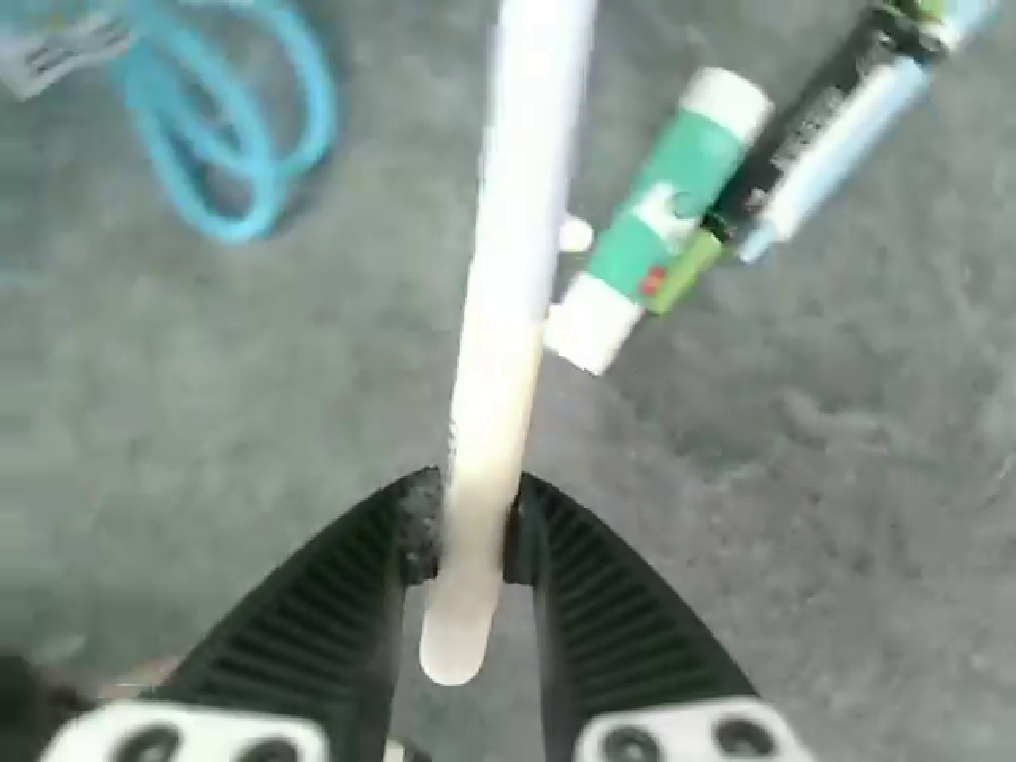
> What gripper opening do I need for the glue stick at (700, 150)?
18 mm
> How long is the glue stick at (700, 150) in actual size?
84 mm
